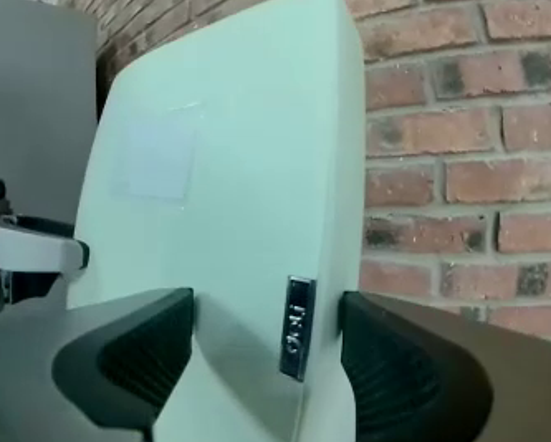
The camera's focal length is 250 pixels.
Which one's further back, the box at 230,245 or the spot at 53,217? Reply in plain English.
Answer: Out of the box at 230,245 and the spot at 53,217, the one further from the camera is the spot at 53,217.
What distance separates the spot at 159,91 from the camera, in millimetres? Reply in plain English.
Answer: In this image, the depth of the spot at 159,91 is roughly 118 millimetres.
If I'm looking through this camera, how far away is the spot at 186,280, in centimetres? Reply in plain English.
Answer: The distance between the lens and the spot at 186,280 is 10.9 centimetres.
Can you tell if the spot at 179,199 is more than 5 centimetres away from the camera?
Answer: yes
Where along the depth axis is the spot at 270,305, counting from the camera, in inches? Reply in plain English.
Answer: Looking through the camera, the spot at 270,305 is about 3.5 inches away.
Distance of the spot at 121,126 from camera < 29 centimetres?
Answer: yes
